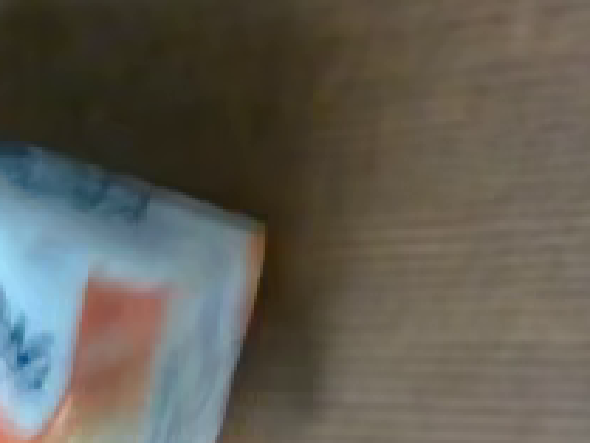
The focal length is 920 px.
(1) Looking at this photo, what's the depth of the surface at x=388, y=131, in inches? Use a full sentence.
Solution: The surface at x=388, y=131 lies at roughly 4 in from the camera.
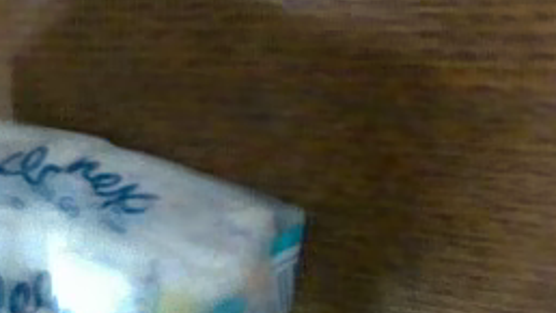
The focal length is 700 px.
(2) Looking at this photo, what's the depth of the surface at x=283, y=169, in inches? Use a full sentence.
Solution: The surface at x=283, y=169 lies at roughly 4 in from the camera.
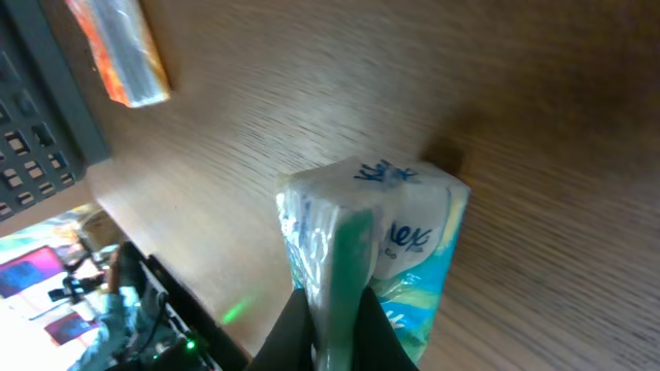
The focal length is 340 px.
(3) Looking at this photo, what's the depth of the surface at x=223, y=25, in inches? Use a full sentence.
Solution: The surface at x=223, y=25 lies at roughly 6 in from the camera.
